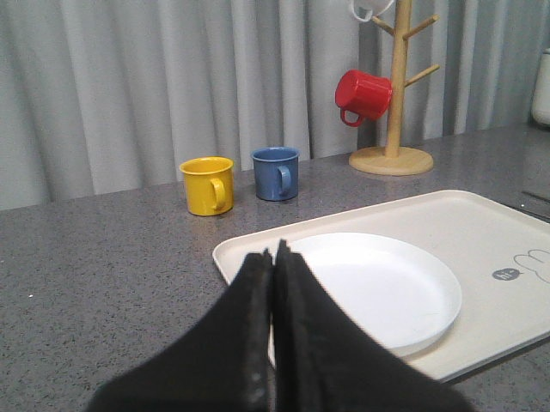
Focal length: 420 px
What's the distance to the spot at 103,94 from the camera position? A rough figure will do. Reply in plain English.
The depth of the spot at 103,94 is 67 cm.
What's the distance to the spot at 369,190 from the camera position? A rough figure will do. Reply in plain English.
The depth of the spot at 369,190 is 67 cm.
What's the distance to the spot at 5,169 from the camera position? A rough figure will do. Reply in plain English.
The depth of the spot at 5,169 is 65 cm.
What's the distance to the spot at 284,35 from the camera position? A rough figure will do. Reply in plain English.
The depth of the spot at 284,35 is 75 cm.
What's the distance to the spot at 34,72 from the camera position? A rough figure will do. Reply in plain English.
The depth of the spot at 34,72 is 64 cm.
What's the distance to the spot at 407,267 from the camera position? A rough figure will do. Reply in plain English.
The depth of the spot at 407,267 is 44 cm.
